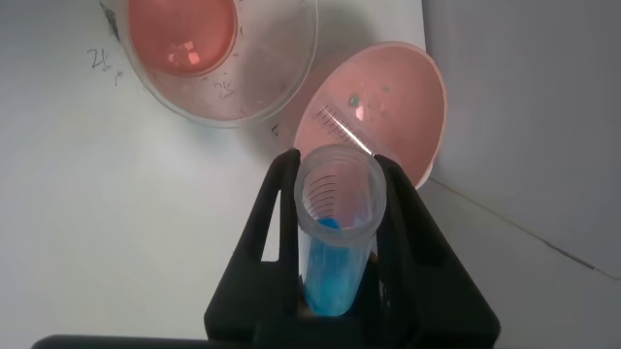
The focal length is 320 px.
From the surface at (x=124, y=169), how far is the surface at (x=190, y=123)?
1. 5.7 centimeters
2. 3.6 centimeters
1
what is distance of the surface at (x=55, y=22) to the camera
1. 10.4 centimeters
2. 6.2 centimeters
3. 17.4 centimeters
3
the depth at the surface at (x=190, y=123)?
1. 23.5 centimeters
2. 16.1 centimeters
1
Tell me how far into the scene the surface at (x=172, y=108) sits, measured from the camera.
1. 31.7 centimeters
2. 64.3 centimeters
3. 45.1 centimeters
4. 22.2 centimeters
4
What distance separates the surface at (x=591, y=163) from the camera?
1. 5.6 centimeters
2. 2.6 centimeters
3. 25.0 centimeters
4. 11.8 centimeters
3
Tell me: the surface at (x=156, y=112) or the surface at (x=318, y=56), which is nearer the camera?
1. the surface at (x=156, y=112)
2. the surface at (x=318, y=56)
1
i need the depth for the surface at (x=124, y=169)
1. 15.9 centimeters
2. 11.2 centimeters
3. 22.5 centimeters
4. 8.0 centimeters
3
Please estimate how far the surface at (x=591, y=163) lies from the surface at (x=172, y=108).
1. 16.4 centimeters
2. 129.3 centimeters
3. 65.0 centimeters
4. 32.7 centimeters
4
